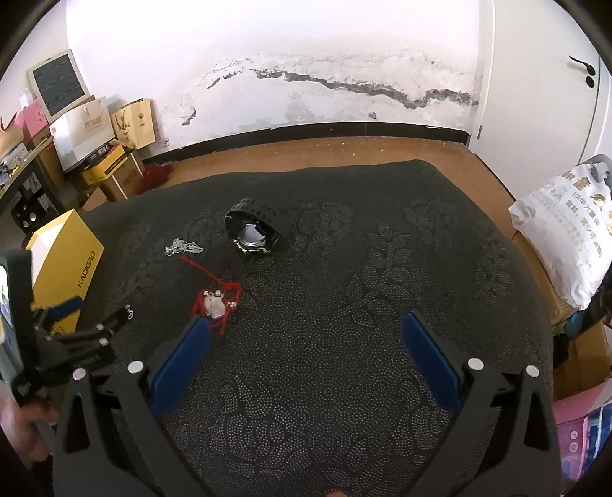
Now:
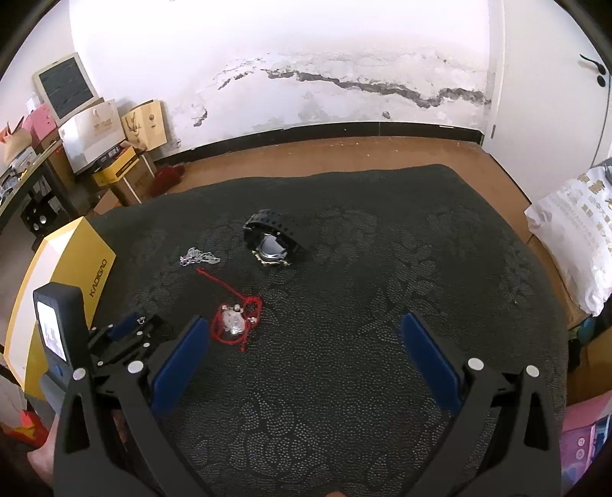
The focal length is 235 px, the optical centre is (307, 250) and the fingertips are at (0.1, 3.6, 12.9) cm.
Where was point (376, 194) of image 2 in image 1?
[354, 186]
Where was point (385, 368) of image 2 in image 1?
[361, 351]
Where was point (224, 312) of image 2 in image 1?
[206, 297]
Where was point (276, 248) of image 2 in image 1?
[256, 236]
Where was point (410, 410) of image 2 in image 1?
[388, 393]
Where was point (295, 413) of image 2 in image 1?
[273, 395]
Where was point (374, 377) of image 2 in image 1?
[350, 360]
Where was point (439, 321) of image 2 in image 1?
[415, 306]
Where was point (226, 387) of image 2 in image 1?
[206, 370]
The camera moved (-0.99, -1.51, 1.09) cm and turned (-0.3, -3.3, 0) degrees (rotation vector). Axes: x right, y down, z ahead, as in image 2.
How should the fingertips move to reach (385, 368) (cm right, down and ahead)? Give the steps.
In image 1: (361, 351)
Lens distortion: too large to triangulate
Estimated depth ≈ 18.5 cm
Right of the camera ≈ 7.0 cm
Down from the camera ≈ 10.7 cm
From the fingertips = (right, down, depth) − fingertips = (7.0, 10.7, 18.5) − (0.1, 3.6, 12.9) = (6.9, 7.1, 5.6) cm
Between the fingers? no
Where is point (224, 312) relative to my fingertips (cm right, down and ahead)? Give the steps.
In image 1: (206, 297)
Lens distortion: small
Without the rotation = (206, 297) rotated by (0.3, 3.3, 0) degrees = (222, 295)
Shift in y = 295 − 312 = -17 px
Pixels from centre = 295 − 250 = 45 px
Depth = (focal length × move down − pixels from centre × move ahead) / shift = (235 × (-1.51) − 45 × 1.09) / (-17) = (-354.85 − 49.05) / (-17) = -403.9 / (-17) = 23.8 cm
Right of the camera ≈ -9.0 cm
Down from the camera ≈ 6.7 cm
From the fingertips = (right, down, depth) − fingertips = (-9.0, 6.7, 23.8) − (0.1, 3.6, 12.9) = (-9.1, 3.1, 10.9) cm
Between the fingers? no
